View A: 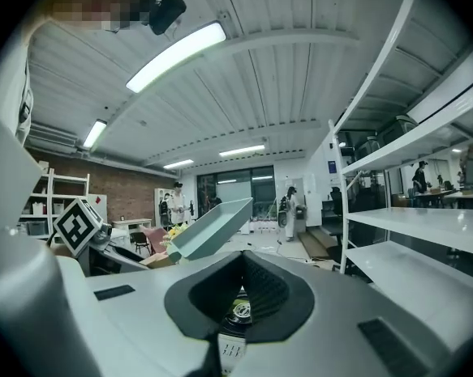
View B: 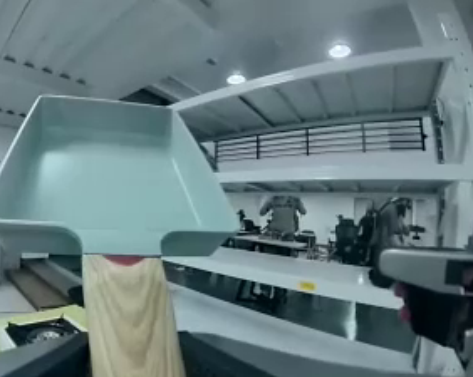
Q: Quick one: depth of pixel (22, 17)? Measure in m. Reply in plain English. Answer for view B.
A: Somewhere near 1.44 meters.
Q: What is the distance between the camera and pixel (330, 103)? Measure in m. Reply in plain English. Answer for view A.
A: About 1.67 meters from the camera.
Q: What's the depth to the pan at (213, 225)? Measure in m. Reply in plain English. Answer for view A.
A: 0.37 meters.
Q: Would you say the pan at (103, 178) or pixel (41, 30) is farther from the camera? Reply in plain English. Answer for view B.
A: Pixel (41, 30) is farther.
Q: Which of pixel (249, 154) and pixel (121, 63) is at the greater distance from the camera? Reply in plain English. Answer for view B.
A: That would be pixel (249, 154).
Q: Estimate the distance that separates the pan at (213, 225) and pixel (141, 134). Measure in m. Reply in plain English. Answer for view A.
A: Estimated: 3.32 meters.
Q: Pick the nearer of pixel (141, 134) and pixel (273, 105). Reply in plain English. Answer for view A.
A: Looks like pixel (273, 105).
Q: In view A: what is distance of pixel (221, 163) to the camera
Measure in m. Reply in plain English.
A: The depth is 4.80 meters.
